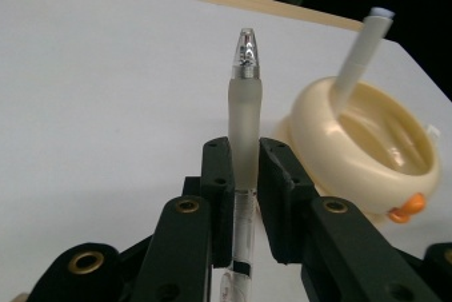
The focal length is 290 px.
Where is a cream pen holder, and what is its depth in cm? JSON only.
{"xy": [370, 143], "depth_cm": 22.7}
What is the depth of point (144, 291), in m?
0.048
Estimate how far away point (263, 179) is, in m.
0.090
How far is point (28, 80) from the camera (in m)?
0.227
